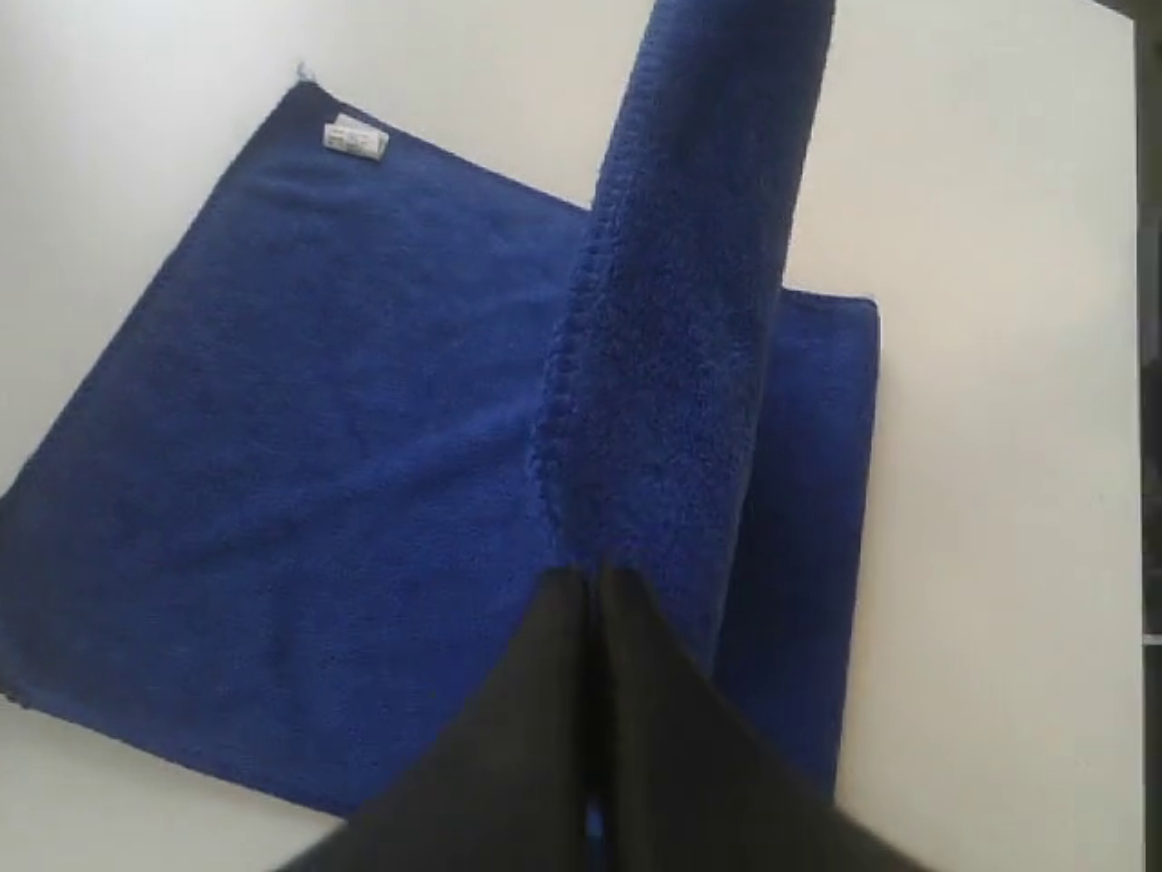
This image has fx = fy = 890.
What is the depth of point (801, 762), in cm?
33.9
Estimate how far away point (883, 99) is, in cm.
53.5
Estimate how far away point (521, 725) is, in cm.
7.9
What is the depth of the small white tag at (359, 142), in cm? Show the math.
Real size ≈ 2.7 cm
Edge pixels: (324, 137), (385, 146)
Size in pixels = sqrt((385 - 324)^2 + (146 - 137)^2) = 62 px
Depth = focal length * real size / size in pixels = 890 * 2.7 / 62 = 38.8 cm
